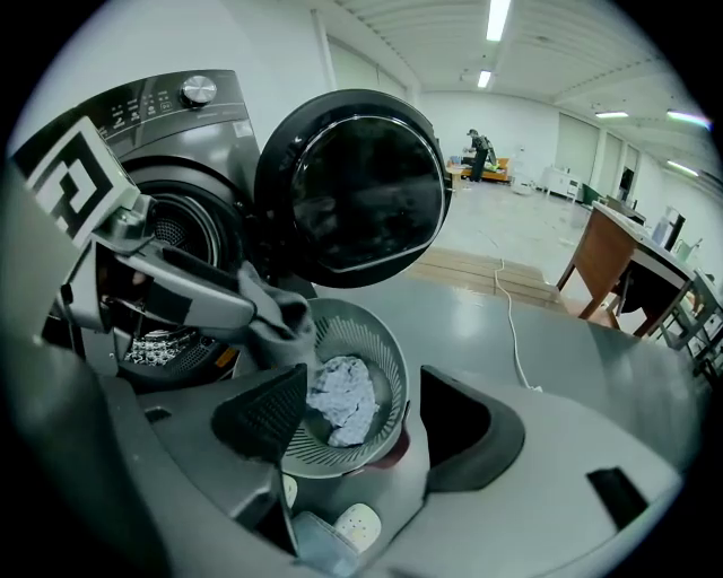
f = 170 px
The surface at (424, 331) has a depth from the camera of 23.6 inches.
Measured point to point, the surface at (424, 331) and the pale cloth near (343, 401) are 14.5 inches apart.
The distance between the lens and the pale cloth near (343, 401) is 16.5 inches.
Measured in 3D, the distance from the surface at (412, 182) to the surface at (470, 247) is 58.2 inches.
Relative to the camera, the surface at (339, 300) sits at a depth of 15.1 inches.
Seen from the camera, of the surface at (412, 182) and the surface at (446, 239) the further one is the surface at (446, 239).
